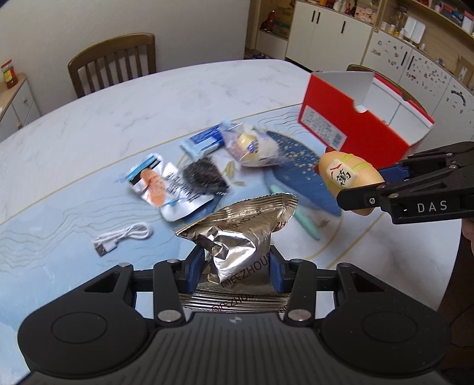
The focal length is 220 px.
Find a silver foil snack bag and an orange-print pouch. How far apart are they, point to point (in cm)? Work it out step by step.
Silver foil snack bag: pixel (236, 233), depth: about 13.1 cm
Orange-print pouch: pixel (157, 181), depth: about 26.6 cm
Gap across the image: about 10.6 cm
Depth gap = 26.6 - 13.1 = 13.5 cm
Total distance = sqrt(gap across the image^2 + depth gap^2) = sqrt(10.6^2 + 13.5^2) = 17.2 cm
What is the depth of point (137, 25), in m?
0.74
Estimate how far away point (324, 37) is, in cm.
166.5
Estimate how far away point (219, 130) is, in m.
0.34
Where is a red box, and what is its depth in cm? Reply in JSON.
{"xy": [358, 114], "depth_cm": 27.9}
